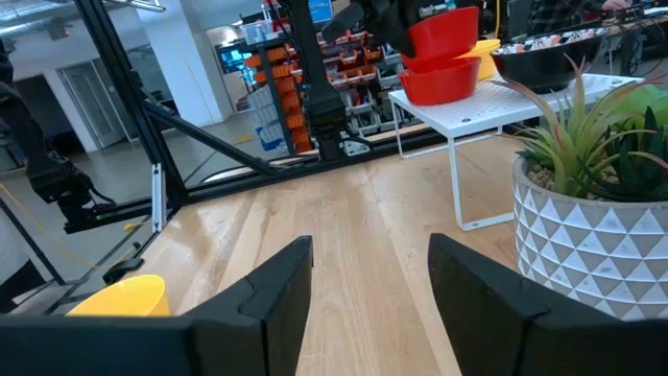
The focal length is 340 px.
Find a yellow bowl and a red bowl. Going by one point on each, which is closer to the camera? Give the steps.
Yellow bowl: at (133, 298), depth ≈ 41.5 cm
Red bowl: at (442, 87), depth ≈ 46.7 cm
Compare the depths: 41.5 < 46.7
Answer: yellow bowl
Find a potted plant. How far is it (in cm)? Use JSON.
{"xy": [590, 168], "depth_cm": 22.0}
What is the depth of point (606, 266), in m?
0.216
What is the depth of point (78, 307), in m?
0.388
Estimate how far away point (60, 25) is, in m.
3.869
